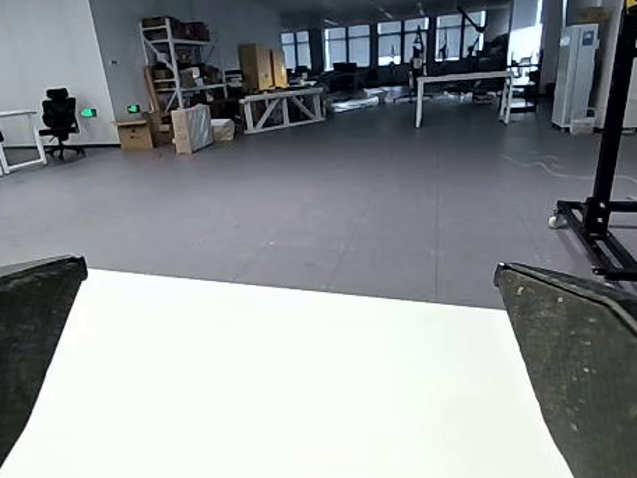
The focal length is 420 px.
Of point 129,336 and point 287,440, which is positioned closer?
point 287,440

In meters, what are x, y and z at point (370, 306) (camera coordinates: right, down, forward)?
(0.053, 0.069, 0.432)

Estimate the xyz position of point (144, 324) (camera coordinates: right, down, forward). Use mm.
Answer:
(-177, 87, 423)

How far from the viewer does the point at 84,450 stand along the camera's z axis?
0.284 metres

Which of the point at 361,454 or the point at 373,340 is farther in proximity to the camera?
the point at 373,340

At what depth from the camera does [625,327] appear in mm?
63

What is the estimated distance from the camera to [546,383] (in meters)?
0.081

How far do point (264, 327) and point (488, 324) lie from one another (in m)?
0.209

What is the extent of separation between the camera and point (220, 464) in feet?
0.887

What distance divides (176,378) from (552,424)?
322mm

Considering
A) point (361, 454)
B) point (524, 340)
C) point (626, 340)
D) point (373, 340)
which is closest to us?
point (626, 340)

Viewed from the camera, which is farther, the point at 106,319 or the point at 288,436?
the point at 106,319

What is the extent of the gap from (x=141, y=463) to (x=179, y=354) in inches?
4.43

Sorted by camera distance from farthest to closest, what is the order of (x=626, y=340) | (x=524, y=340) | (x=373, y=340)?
(x=373, y=340)
(x=524, y=340)
(x=626, y=340)

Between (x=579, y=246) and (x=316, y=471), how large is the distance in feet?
8.082

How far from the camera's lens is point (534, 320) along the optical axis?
0.084 m

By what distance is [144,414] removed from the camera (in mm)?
313

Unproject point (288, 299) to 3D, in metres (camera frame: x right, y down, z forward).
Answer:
(-0.033, 0.066, 0.455)

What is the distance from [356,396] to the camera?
0.321 metres

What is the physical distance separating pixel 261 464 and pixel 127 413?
0.381ft

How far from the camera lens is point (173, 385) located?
1.115ft

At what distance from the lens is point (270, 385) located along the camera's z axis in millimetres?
336

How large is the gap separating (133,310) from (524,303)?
1.435 ft
